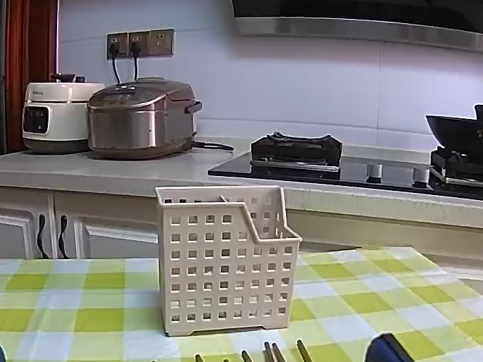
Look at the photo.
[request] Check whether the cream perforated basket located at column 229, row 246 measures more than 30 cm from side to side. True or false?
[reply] False.
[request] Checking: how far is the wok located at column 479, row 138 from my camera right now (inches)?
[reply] 30.9 in.
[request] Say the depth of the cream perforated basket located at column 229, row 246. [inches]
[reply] 17.1 in.
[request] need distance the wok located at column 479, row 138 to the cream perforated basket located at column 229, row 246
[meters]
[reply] 0.724 m.
